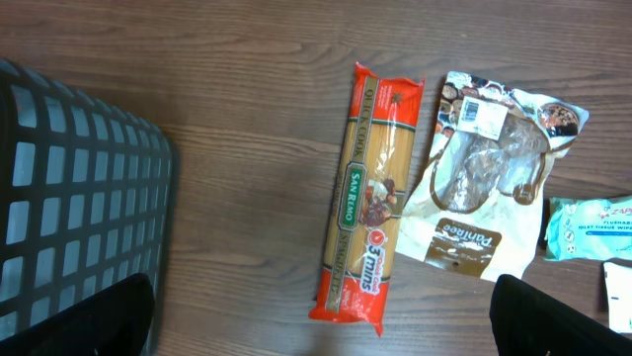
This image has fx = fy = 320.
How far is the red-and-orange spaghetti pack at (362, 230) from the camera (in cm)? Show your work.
Physical size ≈ 28.5 cm
Edges: (345, 321), (391, 79)
Apparent size = √((391 - 345)² + (321 - 79)²) = 246 px
Depth = focal length · physical size / apparent size = 320 · 28.5 / 246 = 37.1 cm
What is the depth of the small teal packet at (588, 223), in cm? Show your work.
Physical size ≈ 6.5 cm
Edges: (588, 200), (589, 259)
Apparent size = √((589 - 588)² + (259 - 200)²) = 59 px
Depth = focal length · physical size / apparent size = 320 · 6.5 / 59 = 35.3 cm
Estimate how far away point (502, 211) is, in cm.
36.6
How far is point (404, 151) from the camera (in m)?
0.375
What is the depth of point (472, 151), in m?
0.365
